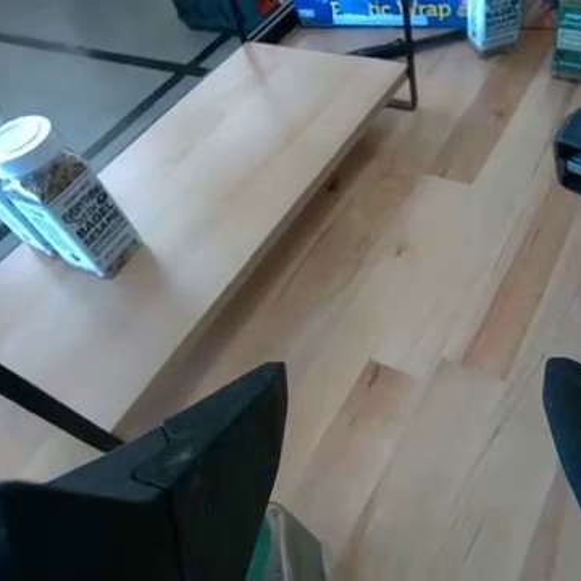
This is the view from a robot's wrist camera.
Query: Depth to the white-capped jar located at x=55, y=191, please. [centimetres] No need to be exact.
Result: around 32 cm
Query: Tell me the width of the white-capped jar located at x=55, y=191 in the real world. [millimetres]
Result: around 51 mm
